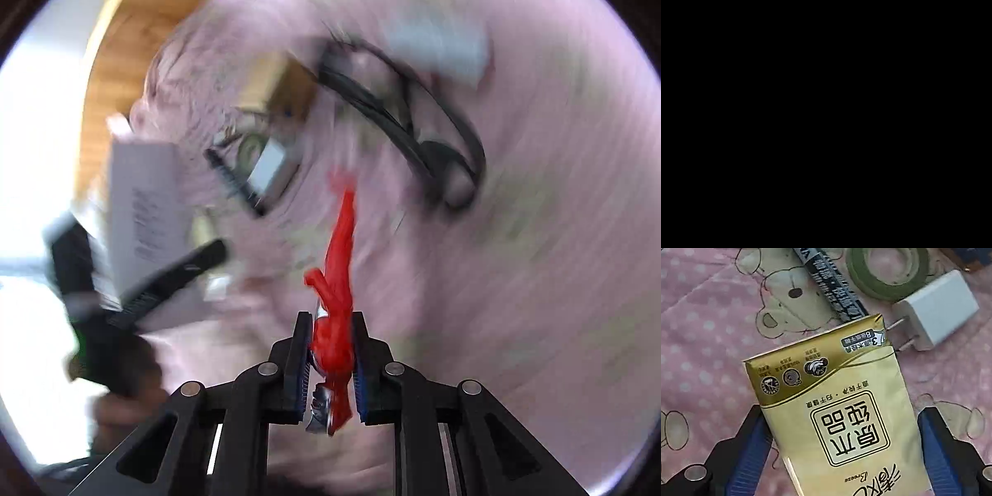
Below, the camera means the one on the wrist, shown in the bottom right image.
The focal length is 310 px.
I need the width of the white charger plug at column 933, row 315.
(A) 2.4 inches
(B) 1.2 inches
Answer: B
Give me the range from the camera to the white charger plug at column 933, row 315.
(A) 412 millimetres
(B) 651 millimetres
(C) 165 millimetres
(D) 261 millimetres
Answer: C
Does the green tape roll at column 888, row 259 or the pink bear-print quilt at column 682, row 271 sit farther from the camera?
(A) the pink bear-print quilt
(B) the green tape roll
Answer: B
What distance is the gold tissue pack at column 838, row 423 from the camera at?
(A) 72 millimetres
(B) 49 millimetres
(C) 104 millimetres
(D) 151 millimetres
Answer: C
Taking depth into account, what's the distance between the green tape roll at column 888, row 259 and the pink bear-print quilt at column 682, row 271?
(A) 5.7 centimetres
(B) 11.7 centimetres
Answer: B
